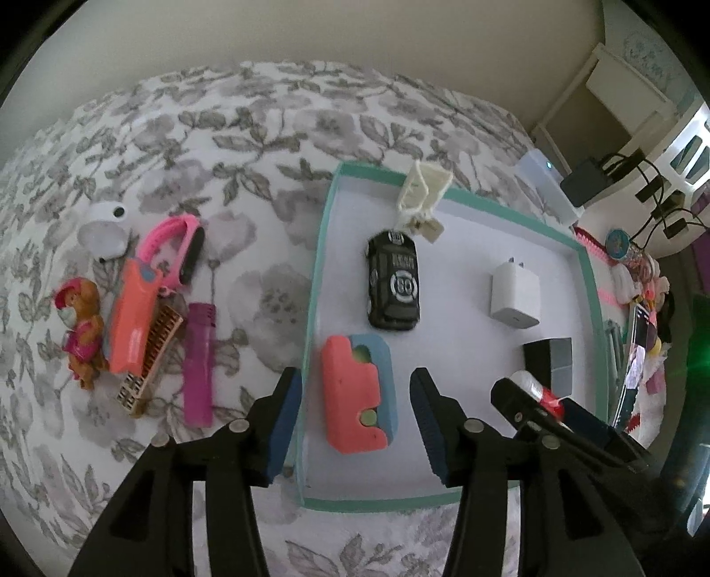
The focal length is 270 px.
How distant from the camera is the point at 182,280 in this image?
0.16 m

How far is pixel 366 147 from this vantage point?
0.798 ft

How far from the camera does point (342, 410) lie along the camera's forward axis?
0.14 metres

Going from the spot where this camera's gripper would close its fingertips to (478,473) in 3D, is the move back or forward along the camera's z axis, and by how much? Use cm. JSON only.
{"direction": "back", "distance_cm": 7.5}

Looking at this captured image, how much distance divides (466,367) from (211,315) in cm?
18.4

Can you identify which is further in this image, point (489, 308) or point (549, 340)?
point (489, 308)

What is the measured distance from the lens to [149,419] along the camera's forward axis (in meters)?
0.14

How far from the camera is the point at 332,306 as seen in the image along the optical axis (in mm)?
184

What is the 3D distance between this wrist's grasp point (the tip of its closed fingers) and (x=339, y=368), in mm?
23

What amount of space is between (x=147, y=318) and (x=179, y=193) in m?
0.13

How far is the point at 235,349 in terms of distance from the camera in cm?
16.6

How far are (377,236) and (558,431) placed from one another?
164 millimetres

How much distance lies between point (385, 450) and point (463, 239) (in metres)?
0.18

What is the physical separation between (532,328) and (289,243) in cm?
22.4

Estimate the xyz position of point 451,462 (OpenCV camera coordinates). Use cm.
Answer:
(2.8, 4.5, 6.5)

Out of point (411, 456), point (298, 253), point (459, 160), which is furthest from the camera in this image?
point (459, 160)

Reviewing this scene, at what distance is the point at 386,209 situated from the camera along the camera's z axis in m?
0.22

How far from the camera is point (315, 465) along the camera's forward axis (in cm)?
15.1

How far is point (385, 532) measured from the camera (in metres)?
0.14

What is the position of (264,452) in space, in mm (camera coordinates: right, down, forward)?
(-25, 42, 66)

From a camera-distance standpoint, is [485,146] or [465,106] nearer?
[485,146]

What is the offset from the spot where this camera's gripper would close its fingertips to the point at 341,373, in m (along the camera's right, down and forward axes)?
(-0.007, 0.004, 0.020)

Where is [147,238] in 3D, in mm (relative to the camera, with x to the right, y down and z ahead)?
(-159, -51, 161)

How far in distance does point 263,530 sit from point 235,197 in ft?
0.83

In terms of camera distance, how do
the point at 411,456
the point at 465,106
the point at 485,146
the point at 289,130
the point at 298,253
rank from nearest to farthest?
the point at 411,456
the point at 298,253
the point at 289,130
the point at 485,146
the point at 465,106

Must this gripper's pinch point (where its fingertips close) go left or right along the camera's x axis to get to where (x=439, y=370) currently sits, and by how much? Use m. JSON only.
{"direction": "right", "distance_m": 0.061}

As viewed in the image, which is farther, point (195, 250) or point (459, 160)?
point (459, 160)
